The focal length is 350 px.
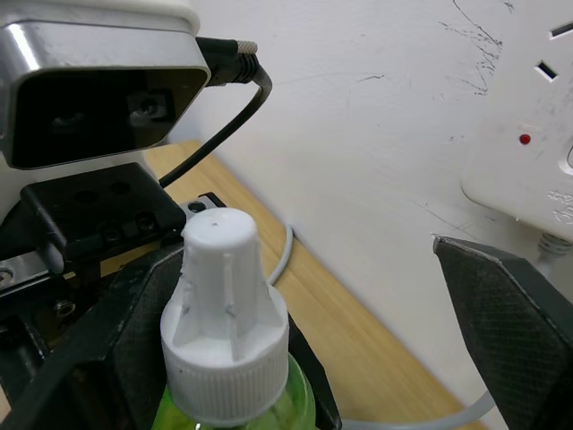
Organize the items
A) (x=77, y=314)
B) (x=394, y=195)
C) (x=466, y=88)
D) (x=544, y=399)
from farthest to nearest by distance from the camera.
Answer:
(x=394, y=195) > (x=466, y=88) > (x=77, y=314) > (x=544, y=399)

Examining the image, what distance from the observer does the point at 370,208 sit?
319 mm

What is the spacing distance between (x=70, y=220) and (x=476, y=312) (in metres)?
0.11

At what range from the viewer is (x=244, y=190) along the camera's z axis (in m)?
0.49

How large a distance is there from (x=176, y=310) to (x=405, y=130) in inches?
9.11

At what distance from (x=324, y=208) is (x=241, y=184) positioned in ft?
0.56

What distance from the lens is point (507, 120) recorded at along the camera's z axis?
0.471ft

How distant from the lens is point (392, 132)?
269 millimetres

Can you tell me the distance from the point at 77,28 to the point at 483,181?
16.0 cm

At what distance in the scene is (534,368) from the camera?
0.206ft

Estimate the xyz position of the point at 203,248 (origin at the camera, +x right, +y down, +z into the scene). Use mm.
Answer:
(-15, 6, 63)

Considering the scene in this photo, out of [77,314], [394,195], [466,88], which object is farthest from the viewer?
[394,195]

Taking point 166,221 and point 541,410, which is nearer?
point 541,410

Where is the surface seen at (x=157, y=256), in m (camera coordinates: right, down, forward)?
(-0.032, 0.010, 0.085)

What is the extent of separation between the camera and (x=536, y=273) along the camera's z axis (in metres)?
0.07

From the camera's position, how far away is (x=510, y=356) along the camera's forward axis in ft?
0.23

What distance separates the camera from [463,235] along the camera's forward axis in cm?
24.3

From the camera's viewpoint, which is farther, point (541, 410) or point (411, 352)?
point (411, 352)

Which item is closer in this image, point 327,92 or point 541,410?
point 541,410

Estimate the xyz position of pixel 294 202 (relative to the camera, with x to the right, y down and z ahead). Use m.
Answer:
(0.007, -0.017, 0.434)

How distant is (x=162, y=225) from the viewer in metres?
0.10

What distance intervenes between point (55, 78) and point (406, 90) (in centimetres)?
23.1

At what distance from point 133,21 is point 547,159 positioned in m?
0.15
